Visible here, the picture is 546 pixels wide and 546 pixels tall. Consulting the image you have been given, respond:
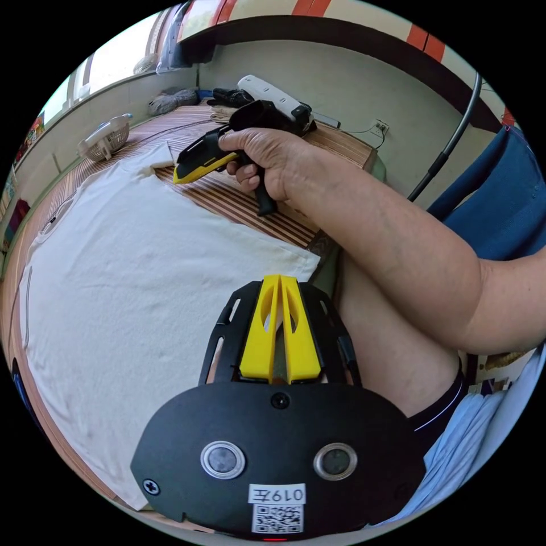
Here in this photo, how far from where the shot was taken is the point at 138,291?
26.0 centimetres

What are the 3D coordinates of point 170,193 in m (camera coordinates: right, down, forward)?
(-0.298, -0.245, 0.364)

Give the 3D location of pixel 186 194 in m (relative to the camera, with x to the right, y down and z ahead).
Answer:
(-0.246, -0.234, 0.370)

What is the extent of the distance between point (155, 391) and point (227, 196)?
0.47 meters

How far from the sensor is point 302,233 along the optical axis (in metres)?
0.35

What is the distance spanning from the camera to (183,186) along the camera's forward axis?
38.4cm

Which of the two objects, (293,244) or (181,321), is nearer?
(181,321)

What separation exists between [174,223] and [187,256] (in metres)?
0.10

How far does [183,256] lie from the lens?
12.00 inches

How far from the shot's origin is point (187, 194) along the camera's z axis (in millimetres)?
370

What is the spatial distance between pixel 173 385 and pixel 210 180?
1.683 feet

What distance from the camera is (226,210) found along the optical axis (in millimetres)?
361

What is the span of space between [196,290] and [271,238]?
0.19 metres

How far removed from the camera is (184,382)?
22.0cm

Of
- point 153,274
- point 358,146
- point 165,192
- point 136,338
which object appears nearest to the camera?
point 136,338

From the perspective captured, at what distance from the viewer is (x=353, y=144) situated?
84.8 centimetres

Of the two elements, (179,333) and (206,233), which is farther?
(206,233)

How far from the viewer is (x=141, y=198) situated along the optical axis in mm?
340

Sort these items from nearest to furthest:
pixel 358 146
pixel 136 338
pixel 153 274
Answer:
pixel 136 338 < pixel 153 274 < pixel 358 146

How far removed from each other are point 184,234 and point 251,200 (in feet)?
0.61

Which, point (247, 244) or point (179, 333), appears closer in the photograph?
point (179, 333)

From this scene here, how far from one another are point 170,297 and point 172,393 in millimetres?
181

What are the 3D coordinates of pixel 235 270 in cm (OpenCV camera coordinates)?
(-7.7, -1.6, 30.8)
